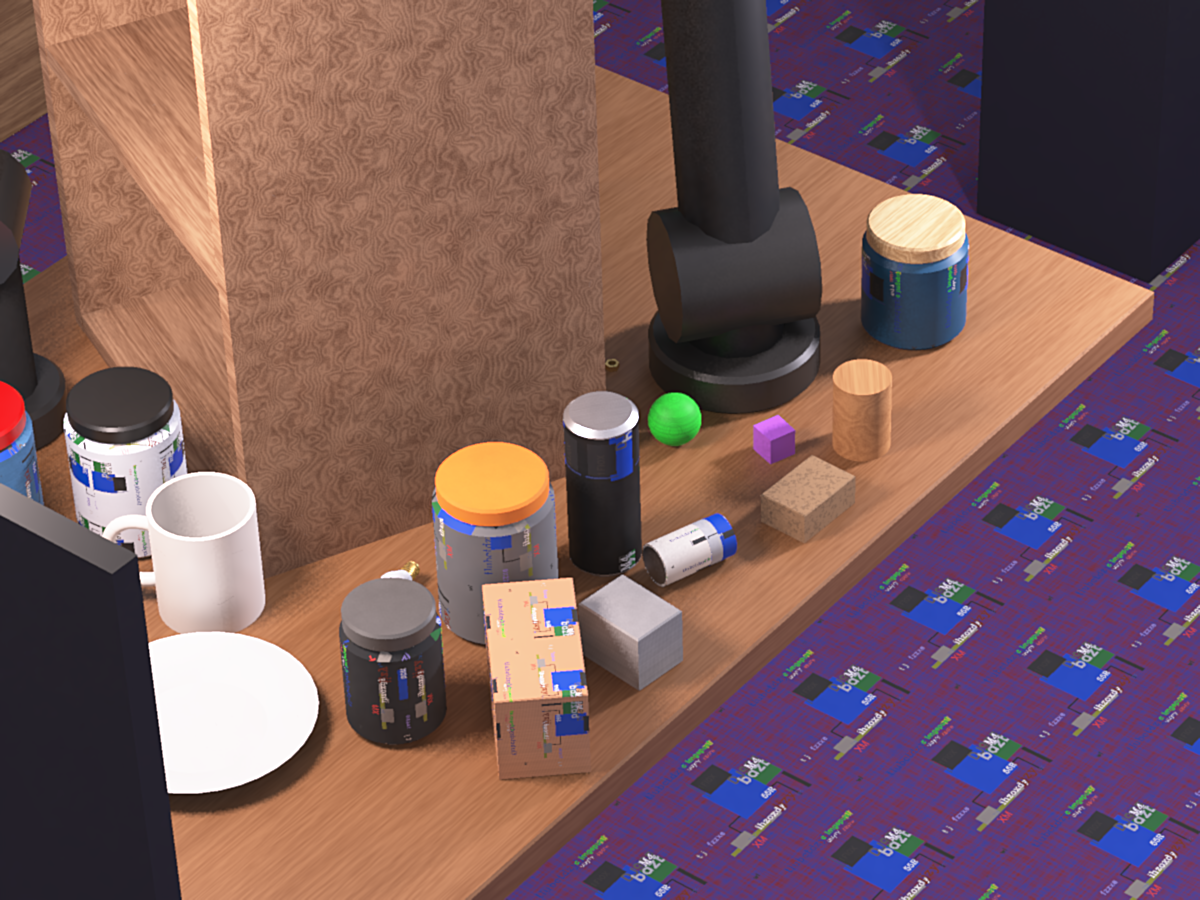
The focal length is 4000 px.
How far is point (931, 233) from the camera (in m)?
3.041
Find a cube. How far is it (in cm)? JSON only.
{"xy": [774, 439], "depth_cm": 296.9}
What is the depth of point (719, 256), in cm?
296.8
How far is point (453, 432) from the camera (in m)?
2.899
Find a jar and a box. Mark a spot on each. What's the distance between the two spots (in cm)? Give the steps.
Jar: at (121, 447), depth ≈ 284.8 cm
Box: at (807, 499), depth ≈ 290.6 cm
Difference across the image ≈ 49.3 cm
Depth difference = 290.6 - 284.8 = 5.8 cm
Distance = sqrt(difference across the image^2 + depth difference^2) = sqrt(49.3^2 + 5.8^2) = 49.6 cm
